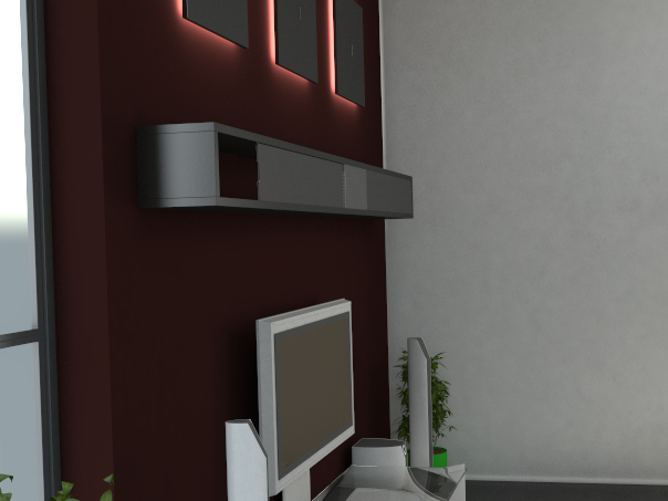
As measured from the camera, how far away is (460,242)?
24.1 feet

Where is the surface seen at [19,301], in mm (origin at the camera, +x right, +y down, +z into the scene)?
(-1030, 168, 3308)

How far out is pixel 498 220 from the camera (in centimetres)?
726

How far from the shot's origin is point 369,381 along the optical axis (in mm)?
6938

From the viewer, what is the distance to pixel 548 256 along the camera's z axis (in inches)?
282

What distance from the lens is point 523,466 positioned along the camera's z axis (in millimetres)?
7246

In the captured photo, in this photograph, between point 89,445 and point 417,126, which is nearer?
point 89,445

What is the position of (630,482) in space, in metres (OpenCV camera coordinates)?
(2.17, 1.70, 7.00)

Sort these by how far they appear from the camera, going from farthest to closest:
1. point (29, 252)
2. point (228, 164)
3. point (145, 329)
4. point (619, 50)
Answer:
1. point (619, 50)
2. point (228, 164)
3. point (145, 329)
4. point (29, 252)

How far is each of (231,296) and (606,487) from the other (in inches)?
148

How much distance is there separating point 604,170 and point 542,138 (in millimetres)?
511

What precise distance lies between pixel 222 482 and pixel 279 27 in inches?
90.1

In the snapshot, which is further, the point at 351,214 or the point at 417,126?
the point at 417,126

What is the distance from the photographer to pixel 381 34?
749 cm

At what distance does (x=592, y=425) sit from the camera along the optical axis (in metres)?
7.10

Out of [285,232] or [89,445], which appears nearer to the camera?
[89,445]

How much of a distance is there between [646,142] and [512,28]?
130cm

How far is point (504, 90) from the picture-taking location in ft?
23.7

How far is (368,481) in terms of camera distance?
225 inches

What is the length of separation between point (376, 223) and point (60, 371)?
4014 mm

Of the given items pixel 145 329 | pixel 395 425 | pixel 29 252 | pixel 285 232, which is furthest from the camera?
pixel 395 425

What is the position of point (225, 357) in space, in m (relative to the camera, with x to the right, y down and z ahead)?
(-0.48, 0.48, 4.41)

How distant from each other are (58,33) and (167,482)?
171cm
